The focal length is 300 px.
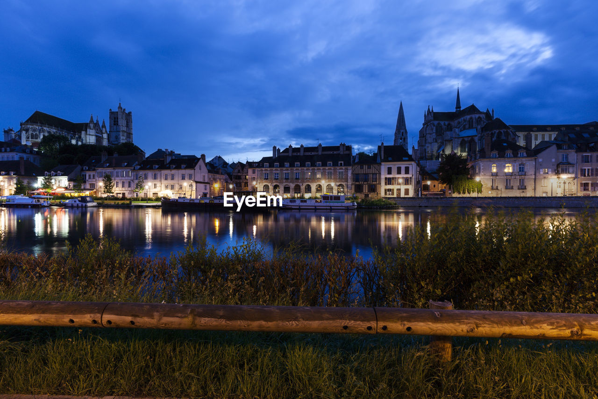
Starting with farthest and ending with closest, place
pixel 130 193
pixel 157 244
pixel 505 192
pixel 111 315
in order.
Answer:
pixel 130 193, pixel 505 192, pixel 157 244, pixel 111 315

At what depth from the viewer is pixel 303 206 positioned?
153 ft

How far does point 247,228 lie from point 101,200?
2133 inches

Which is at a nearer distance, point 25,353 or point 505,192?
point 25,353

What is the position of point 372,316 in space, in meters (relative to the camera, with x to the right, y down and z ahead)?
(0.62, 1.00, 2.51)

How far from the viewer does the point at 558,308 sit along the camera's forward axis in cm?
421

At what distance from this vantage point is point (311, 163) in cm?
6444

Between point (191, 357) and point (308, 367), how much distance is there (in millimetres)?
1195

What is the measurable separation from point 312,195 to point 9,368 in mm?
62000

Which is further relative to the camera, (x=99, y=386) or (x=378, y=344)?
(x=378, y=344)

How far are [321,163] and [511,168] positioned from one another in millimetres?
37264

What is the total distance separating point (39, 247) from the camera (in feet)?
47.2

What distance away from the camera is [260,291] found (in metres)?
5.42

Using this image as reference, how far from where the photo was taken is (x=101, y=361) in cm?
297

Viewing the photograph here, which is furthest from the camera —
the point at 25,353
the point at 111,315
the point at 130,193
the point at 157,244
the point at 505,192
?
the point at 130,193

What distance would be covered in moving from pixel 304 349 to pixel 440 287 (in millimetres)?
2868

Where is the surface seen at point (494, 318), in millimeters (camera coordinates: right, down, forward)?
(1653, 1001, 2498)

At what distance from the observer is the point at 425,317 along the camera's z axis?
2.50m

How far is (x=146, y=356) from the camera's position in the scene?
118 inches

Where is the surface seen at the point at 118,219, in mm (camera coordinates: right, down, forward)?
(-17777, 1978, 29156)

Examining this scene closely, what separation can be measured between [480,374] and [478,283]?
7.63 feet

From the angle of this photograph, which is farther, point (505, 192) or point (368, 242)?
point (505, 192)

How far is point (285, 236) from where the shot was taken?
720 inches
